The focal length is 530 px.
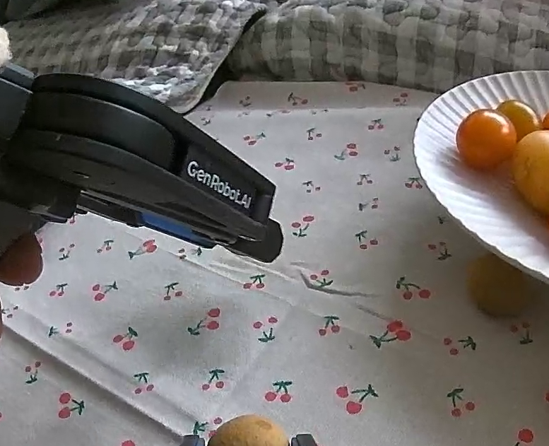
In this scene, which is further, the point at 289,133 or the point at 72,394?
the point at 289,133

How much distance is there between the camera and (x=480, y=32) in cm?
35.3

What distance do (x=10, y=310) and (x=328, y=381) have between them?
0.189m

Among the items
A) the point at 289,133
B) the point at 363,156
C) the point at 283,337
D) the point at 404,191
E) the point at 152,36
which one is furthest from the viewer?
the point at 152,36

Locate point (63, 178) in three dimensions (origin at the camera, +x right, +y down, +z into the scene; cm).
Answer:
(-5.2, -1.3, 12.4)

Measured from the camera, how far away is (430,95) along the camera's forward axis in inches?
14.80

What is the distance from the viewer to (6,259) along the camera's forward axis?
14.6cm

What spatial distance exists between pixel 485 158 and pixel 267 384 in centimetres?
15.5

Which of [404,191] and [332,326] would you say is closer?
[332,326]

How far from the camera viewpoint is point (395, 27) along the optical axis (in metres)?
0.381

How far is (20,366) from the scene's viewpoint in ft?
0.789

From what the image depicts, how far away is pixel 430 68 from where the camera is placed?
1.231 feet

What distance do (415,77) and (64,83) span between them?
32.6cm

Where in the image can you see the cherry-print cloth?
[179,341]

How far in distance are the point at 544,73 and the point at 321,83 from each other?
0.176 meters

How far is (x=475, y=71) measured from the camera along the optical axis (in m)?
0.358

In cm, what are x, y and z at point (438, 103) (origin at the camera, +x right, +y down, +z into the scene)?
(9.4, -7.1, 28.9)

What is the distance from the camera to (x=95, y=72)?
0.479 m
